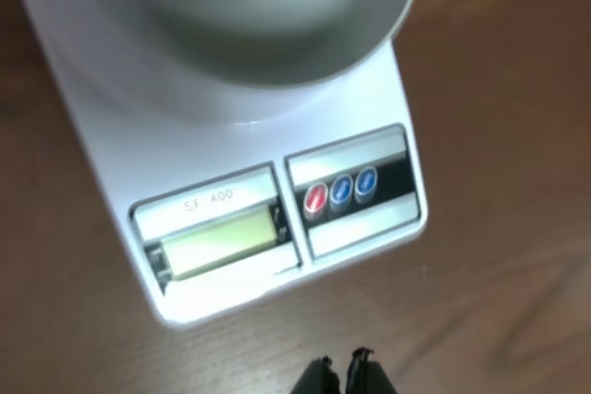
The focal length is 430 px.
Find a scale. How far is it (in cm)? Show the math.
Position in the image: (260, 178)
Edge pixels: (93, 169), (392, 51)
Apparent size = √((392 - 93)² + (169 - 51)²) = 321 px
True size ≈ 15.1 cm
Depth = focal length · true size / apparent size = 430 · 15.1 / 321 = 20.2 cm
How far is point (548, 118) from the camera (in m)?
0.29
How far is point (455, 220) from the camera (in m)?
0.27
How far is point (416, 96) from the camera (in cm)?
25.0
